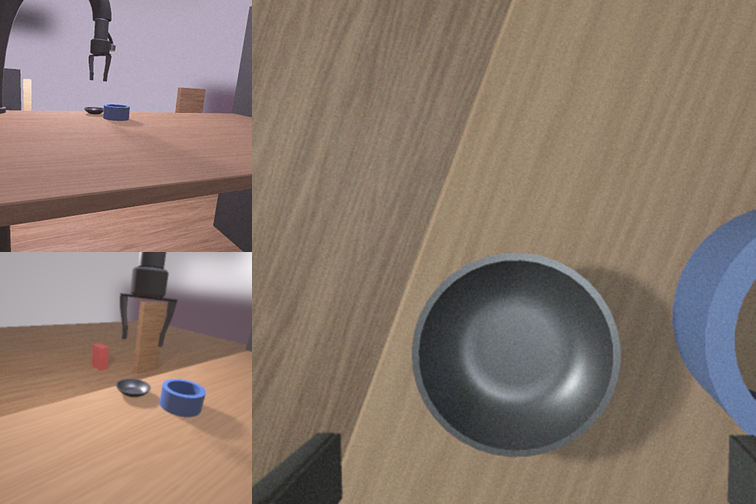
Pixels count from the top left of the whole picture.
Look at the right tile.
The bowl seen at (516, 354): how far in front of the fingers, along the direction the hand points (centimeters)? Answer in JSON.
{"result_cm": 12.9}
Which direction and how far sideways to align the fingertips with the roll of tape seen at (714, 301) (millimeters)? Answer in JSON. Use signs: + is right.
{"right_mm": 67}
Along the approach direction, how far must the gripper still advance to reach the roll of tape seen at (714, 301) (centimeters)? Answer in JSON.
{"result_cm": 8.4}
